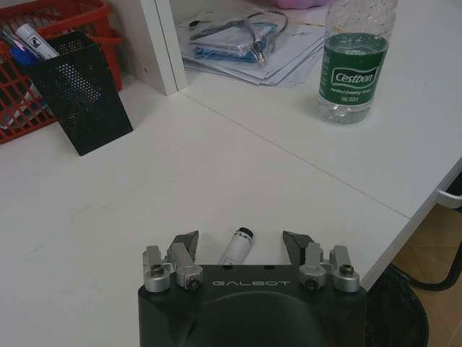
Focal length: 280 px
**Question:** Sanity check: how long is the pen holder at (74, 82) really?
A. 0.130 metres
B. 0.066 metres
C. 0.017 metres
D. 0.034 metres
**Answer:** A

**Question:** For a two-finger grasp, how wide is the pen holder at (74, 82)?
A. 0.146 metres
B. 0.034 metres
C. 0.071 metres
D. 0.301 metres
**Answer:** C

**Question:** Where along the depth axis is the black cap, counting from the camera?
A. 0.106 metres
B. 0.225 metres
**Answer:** B

